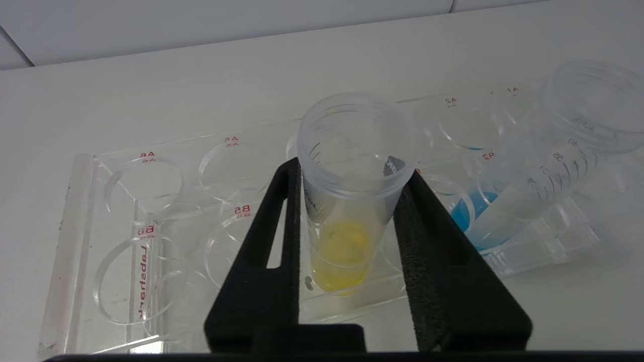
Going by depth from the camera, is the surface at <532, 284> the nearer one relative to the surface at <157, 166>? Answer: Yes.
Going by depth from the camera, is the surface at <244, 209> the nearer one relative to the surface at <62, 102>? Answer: Yes.
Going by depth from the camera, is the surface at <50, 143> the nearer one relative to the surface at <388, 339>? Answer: No.
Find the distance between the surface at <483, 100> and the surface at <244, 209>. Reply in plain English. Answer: 8.4 inches
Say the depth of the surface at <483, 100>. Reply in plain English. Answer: It's about 10.6 inches away.
